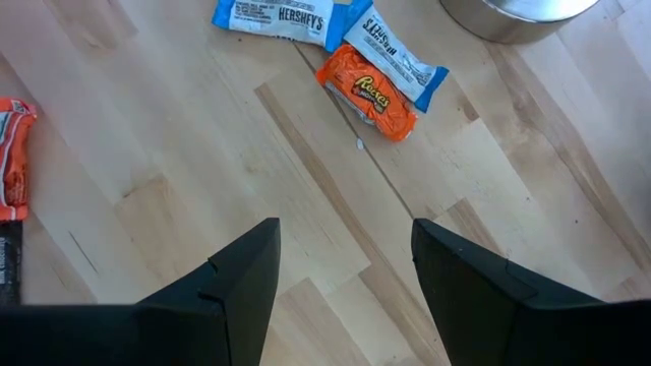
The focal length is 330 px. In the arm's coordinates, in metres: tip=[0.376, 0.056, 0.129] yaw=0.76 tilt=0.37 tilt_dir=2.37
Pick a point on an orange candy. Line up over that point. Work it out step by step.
Orange candy: pixel (349, 75)
Spot straight below the gripper: (340, 207)
Offset right in the image ≈ 0.004 m
Offset up in the image ≈ 0.091 m
Image right, in the arm's axes = (cos(yaw), sin(yaw)) = (cos(0.76), sin(0.76)) = (0.725, 0.689)
Image up, in the arm's axes = (-sin(yaw), cos(yaw)) = (-0.689, 0.725)
Move = offset right · image right + offset up · image up = 0.004 · (0.725, 0.689) + 0.091 · (-0.689, 0.725) = (-0.060, 0.069) m
Goal = tip + move = (0.376, 0.056) + (-0.060, 0.069) = (0.316, 0.125) m
Length of the move = √((-0.060)² + 0.069²) = 0.091 m
Lined up to begin with (within 0.02 m)? 0.091 ≥ 0.02, so no
